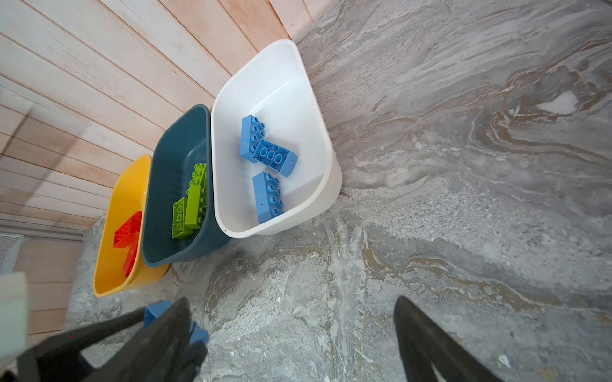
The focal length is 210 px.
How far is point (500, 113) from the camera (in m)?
0.198
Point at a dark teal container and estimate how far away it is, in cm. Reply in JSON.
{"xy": [183, 149], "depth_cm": 44.9}
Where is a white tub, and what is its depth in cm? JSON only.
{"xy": [268, 90], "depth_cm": 36.3}
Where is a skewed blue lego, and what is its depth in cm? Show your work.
Pixel: (268, 202)
Endpoints: (255, 198), (280, 195)
Size in pixels = √((280 − 255)² + (198 − 195)²) = 25 px
Real size ≈ 3.2 cm
Depth = focal length × real size ÷ size in pixels = 210 × 3.2 ÷ 25 = 26.9 cm
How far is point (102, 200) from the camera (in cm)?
67.2
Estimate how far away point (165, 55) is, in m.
0.403
